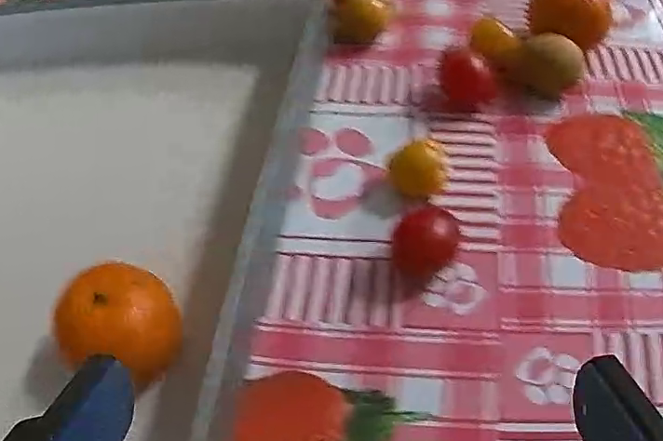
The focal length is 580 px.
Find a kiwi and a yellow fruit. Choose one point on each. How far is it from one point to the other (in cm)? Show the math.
Kiwi: pixel (552, 63), depth ≈ 21.8 cm
Yellow fruit: pixel (417, 168), depth ≈ 19.3 cm
Gap across the image ≈ 7.4 cm
Depth gap = 21.8 − 19.3 = 2.5 cm
Total distance = √(gap across the image² + depth gap²) = √(7.4² + 2.5²) = 7.8 cm
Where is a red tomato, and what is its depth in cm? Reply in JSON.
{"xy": [426, 240], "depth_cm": 17.2}
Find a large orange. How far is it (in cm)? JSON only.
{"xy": [571, 12], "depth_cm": 22.7}
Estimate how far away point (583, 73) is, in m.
0.222
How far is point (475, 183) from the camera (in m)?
0.206
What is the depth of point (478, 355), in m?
0.165
